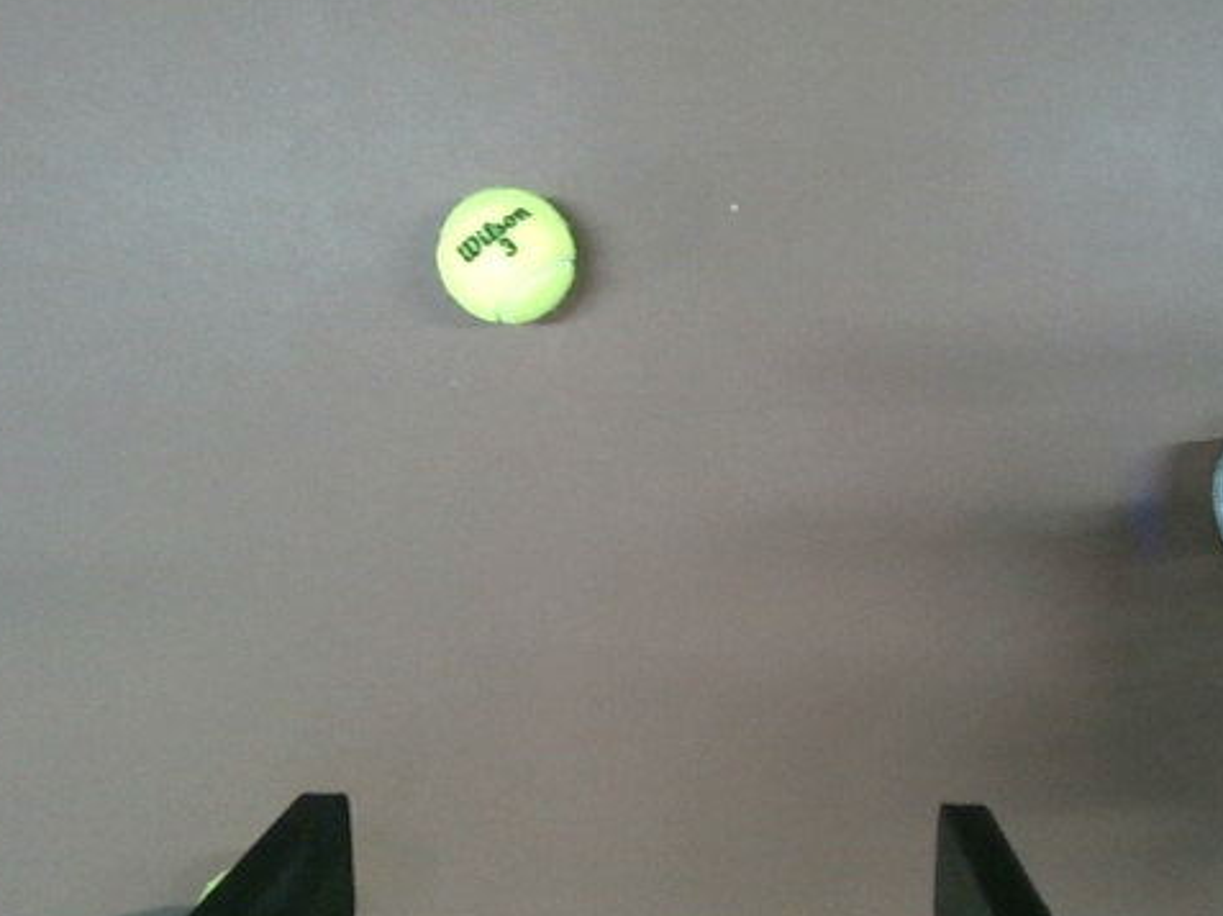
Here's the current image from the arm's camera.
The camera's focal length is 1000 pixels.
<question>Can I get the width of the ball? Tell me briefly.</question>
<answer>Maybe 7.1 centimetres.</answer>
